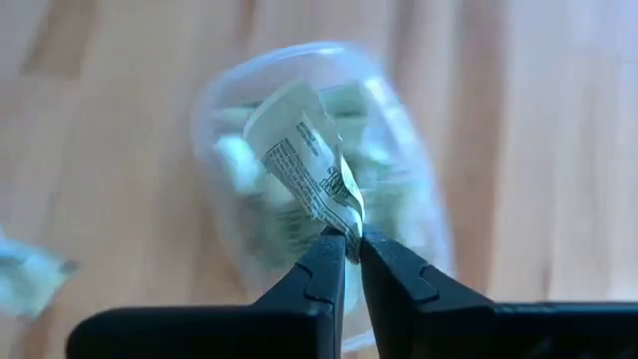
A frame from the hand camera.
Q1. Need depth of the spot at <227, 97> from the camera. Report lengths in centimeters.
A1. 19.2 cm

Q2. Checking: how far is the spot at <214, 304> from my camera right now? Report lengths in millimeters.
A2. 189 mm

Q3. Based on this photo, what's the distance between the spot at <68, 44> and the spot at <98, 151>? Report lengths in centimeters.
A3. 6.7 cm

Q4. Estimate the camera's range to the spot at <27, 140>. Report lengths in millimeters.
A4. 180 mm

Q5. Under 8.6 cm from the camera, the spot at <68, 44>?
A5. no

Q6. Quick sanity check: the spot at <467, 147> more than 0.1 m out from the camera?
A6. yes

